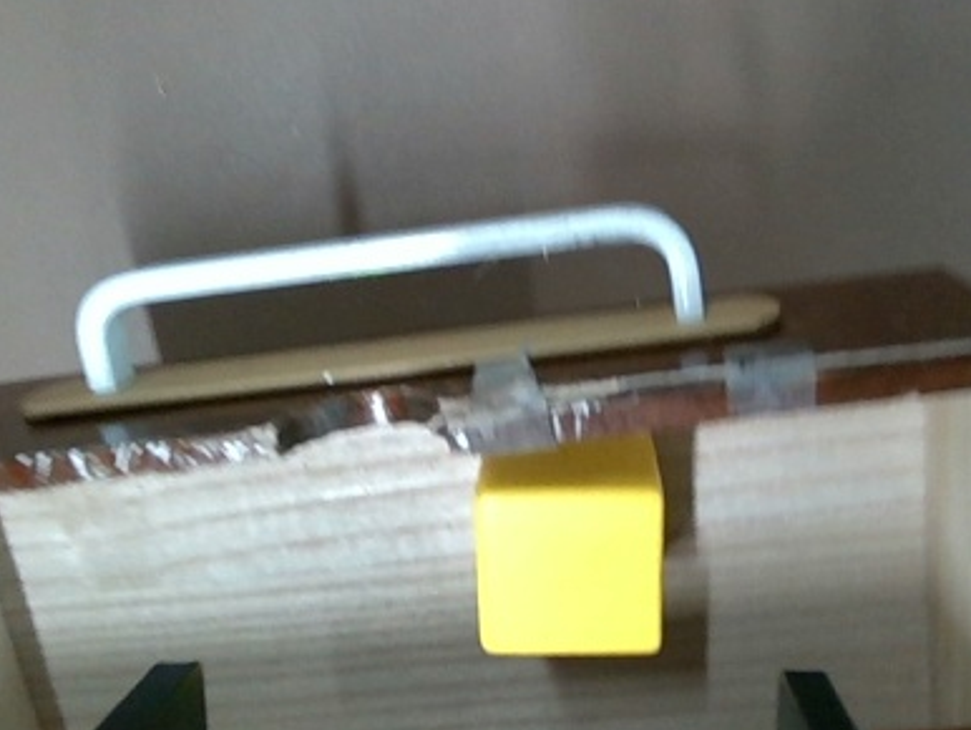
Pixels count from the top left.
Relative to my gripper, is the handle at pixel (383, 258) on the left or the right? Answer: Left
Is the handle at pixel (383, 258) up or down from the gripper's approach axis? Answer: Up
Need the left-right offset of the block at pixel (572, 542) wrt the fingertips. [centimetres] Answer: 1.4 centimetres right
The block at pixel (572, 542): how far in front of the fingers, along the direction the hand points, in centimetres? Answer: About 9.3 centimetres
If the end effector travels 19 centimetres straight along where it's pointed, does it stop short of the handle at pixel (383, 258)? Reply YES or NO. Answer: NO
